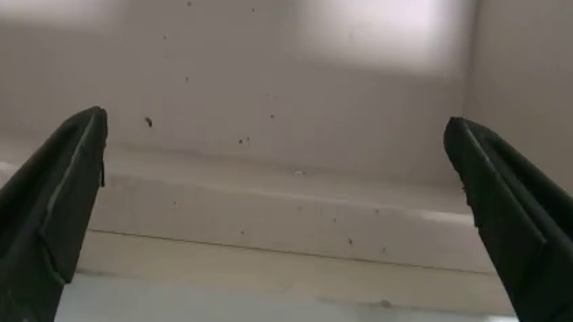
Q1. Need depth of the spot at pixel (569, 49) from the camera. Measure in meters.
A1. 0.196 meters

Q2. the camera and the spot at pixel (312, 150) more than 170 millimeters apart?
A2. Yes

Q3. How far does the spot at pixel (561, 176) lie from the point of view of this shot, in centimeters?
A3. 19.1 centimeters

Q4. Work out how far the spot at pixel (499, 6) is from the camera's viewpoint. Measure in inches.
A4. 9.9 inches

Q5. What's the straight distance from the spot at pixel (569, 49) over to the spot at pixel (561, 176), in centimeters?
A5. 5.4 centimeters

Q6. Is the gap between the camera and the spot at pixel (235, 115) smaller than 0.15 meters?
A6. No

